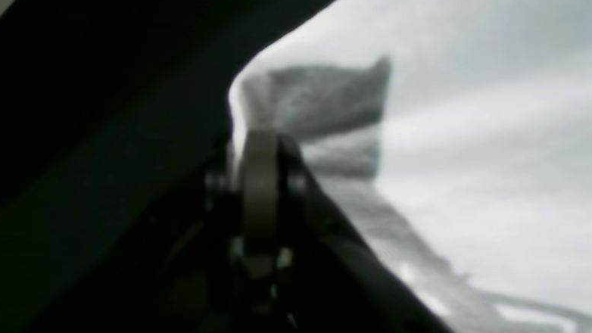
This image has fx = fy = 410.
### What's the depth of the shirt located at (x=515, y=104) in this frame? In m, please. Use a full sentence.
The shirt located at (x=515, y=104) is at a depth of 0.168 meters.

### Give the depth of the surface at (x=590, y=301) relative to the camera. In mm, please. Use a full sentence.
From the lens, the surface at (x=590, y=301) is about 151 millimeters away.

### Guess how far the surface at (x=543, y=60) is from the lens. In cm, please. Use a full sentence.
Along the camera's viewing axis, the surface at (x=543, y=60) is 16.5 centimeters out.

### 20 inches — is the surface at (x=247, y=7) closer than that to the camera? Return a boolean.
true

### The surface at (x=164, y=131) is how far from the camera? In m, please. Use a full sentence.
The z-distance from the camera to the surface at (x=164, y=131) is 0.254 meters.

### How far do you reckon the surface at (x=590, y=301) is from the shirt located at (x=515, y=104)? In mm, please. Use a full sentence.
In the real scene, the surface at (x=590, y=301) and the shirt located at (x=515, y=104) are separated by 75 millimeters, point to point.

